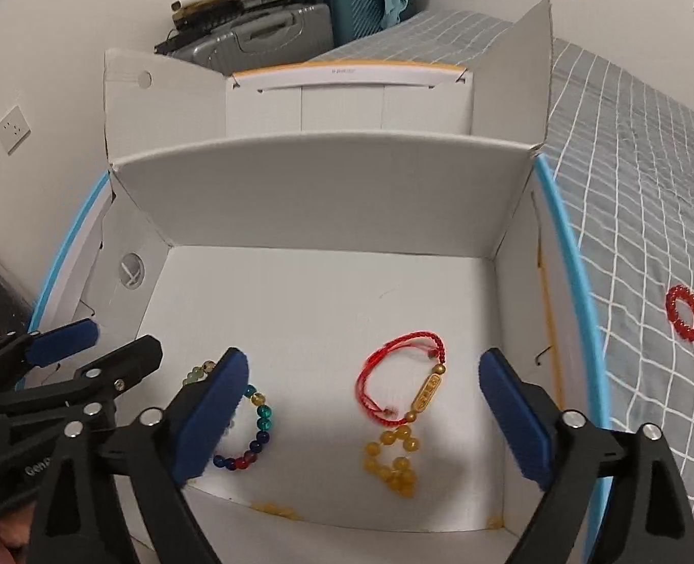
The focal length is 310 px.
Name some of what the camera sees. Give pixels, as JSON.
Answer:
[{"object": "bed", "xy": [654, 222]}, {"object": "red cord bracelet", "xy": [399, 376]}]

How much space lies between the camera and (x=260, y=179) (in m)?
0.211

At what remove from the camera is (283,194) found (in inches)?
8.72

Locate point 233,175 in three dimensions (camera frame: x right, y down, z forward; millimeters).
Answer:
(-84, -76, 209)

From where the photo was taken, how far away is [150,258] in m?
0.271

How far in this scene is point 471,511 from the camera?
15.6 cm

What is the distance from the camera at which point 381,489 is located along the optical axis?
6.87 inches

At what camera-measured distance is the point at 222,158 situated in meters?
0.196

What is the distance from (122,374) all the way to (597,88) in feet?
3.305

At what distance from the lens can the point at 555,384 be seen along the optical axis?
0.121 meters

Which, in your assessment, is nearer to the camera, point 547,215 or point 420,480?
point 547,215

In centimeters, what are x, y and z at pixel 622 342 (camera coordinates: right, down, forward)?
(24.5, 5.9, 19.7)

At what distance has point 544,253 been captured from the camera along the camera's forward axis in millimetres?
146

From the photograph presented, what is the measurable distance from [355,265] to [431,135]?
0.130 m

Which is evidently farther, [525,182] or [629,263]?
[629,263]

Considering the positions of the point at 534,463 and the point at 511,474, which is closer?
the point at 534,463

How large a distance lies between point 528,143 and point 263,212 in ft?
0.668

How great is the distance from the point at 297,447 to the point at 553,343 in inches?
6.83
